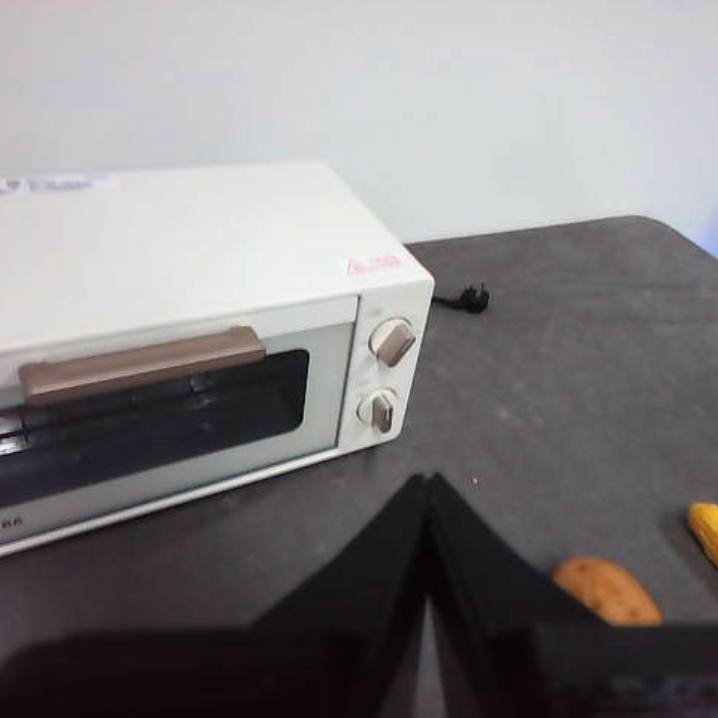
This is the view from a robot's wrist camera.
Input: Along the gripper's forward direction, how far do the fingertips have left to the beige handle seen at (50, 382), in centimetres?
Output: 24.1
Input: What side-to-side motion aligns the claw with the beige handle, in centimetres? Use signs: + is left.
Output: 20.7
